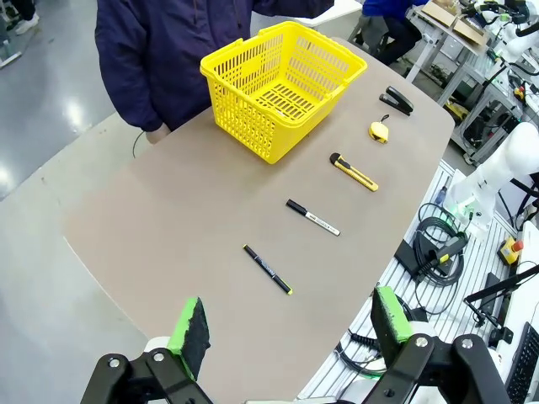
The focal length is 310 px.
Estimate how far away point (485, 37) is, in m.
1.734
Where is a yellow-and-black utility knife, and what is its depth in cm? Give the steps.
Position in the image: (353, 172)
Endpoints: (331, 155), (375, 191)
Size in pixels = √((375 - 331)² + (191 - 155)²) = 57 px
Physical size ≈ 14.3 cm
Distance = focal length × physical size / size in pixels = 310 × 14.3 / 57 = 77.8 cm
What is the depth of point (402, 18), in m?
2.076
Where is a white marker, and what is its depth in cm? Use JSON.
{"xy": [312, 217], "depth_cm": 66.9}
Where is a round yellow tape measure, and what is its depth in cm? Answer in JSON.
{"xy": [379, 130], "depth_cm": 82.7}
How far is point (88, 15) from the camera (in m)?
2.389
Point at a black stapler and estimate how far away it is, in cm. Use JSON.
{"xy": [397, 99], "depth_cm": 90.2}
